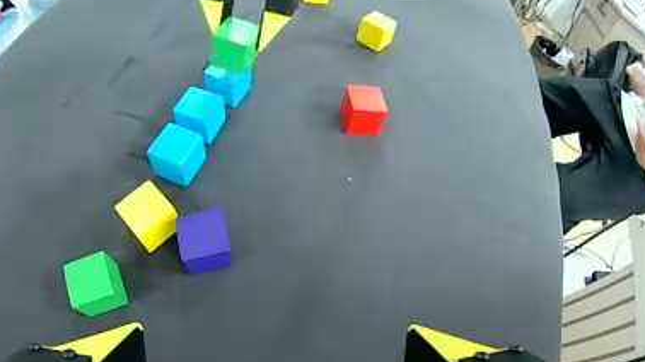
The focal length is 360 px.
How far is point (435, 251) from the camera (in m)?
0.249
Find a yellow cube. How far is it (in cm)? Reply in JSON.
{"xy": [149, 216], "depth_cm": 21.9}
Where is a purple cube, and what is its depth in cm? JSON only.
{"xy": [202, 233], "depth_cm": 21.6}
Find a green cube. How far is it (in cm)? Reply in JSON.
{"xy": [92, 277], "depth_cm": 19.7}
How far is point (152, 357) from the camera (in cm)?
20.3
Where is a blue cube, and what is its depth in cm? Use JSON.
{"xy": [176, 152], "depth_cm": 24.3}
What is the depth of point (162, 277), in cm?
23.0
